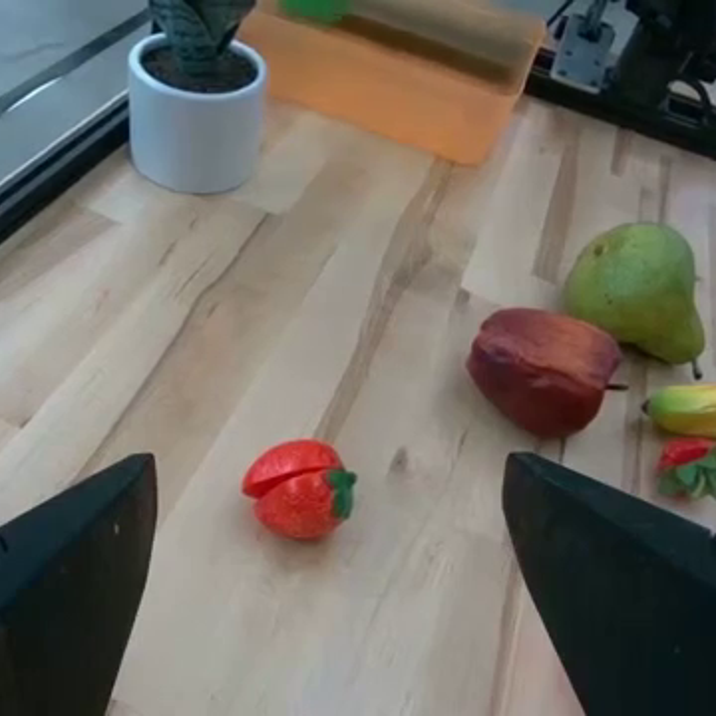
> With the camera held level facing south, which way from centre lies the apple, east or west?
West.
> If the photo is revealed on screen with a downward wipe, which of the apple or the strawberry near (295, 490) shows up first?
The apple.
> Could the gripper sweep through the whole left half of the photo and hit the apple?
No.
